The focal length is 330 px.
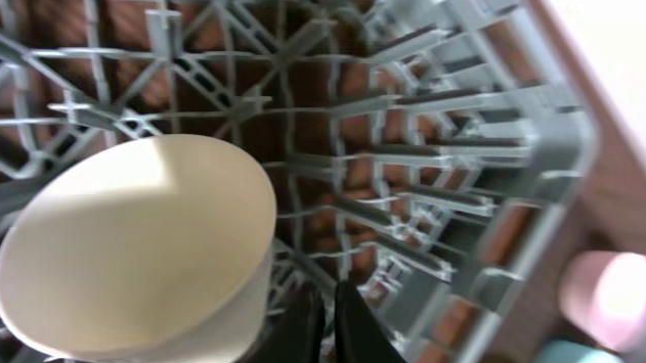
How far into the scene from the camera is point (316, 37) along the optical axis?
175 mm

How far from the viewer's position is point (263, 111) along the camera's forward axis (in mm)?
239

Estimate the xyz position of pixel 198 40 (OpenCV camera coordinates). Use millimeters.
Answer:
(-82, -93, 218)

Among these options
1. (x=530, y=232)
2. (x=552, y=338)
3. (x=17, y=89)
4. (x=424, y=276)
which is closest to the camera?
(x=17, y=89)

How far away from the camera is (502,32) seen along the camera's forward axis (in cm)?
23.5

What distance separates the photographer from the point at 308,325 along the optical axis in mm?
70

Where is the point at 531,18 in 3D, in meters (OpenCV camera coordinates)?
(0.138, -0.108, 0.218)

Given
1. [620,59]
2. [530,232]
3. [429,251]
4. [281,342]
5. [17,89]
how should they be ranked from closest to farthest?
1. [281,342]
2. [17,89]
3. [530,232]
4. [429,251]
5. [620,59]

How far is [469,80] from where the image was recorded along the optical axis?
0.954 ft

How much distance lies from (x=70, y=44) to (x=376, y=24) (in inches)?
8.28

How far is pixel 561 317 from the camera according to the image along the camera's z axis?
43.0 cm

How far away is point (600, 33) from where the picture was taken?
362 mm

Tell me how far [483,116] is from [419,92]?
7.1cm

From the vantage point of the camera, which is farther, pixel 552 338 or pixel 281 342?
pixel 552 338

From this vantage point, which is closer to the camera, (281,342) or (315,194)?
(281,342)

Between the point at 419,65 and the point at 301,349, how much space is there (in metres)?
0.276

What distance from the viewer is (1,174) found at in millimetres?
185

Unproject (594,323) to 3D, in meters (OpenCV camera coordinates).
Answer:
(0.334, 0.175, 0.403)

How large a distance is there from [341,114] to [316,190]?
0.063m

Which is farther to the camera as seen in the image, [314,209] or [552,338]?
[552,338]

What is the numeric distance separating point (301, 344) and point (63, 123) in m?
0.207

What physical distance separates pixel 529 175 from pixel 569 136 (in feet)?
0.136

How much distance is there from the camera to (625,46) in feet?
1.185
